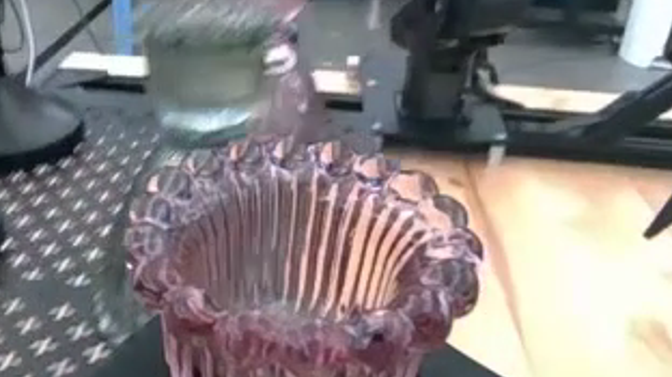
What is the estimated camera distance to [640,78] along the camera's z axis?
3.456m

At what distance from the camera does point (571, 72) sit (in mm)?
3430

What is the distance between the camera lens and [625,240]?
0.551 metres

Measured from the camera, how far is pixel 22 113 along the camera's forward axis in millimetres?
286

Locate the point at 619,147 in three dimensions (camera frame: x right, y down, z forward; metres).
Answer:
(0.242, -0.034, 0.661)

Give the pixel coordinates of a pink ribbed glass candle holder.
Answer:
[300, 339]

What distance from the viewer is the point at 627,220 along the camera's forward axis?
0.578 meters

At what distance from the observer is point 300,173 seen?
0.305 ft

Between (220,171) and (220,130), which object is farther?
(220,130)

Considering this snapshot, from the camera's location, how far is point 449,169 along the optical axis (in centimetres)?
62.0

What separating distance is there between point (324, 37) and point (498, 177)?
3021 mm

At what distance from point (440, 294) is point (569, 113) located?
2.195ft

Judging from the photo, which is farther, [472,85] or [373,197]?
[472,85]

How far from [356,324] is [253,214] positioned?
26 mm

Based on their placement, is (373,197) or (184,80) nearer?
(373,197)

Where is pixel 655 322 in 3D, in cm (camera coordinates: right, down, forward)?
(19.4, 8.4, 46.6)

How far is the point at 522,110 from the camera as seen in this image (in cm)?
69.2

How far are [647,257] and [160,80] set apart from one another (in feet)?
1.483
